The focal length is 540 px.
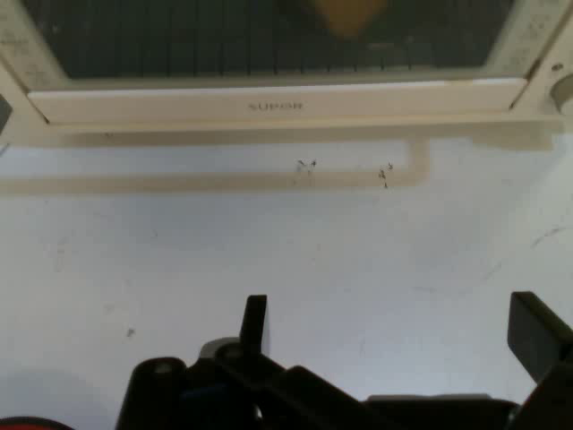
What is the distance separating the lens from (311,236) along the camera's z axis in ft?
1.528

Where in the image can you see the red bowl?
(16, 423)

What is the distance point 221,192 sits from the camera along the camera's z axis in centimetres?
48.5

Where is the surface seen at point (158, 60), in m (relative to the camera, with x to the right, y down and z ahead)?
(-0.096, -0.115, 0.407)

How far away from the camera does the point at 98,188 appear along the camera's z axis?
0.488 m

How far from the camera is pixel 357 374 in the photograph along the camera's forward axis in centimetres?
41.9

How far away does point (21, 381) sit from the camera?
1.386ft

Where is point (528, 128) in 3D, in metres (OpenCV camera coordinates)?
(0.224, -0.080, 0.506)

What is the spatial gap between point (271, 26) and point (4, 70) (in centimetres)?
19.8

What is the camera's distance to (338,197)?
1.575 feet

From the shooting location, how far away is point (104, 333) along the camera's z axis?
17.15 inches

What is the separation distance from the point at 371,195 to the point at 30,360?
12.18 inches

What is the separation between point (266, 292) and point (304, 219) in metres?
0.074

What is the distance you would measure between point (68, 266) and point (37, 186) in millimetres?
85

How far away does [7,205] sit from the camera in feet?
1.582
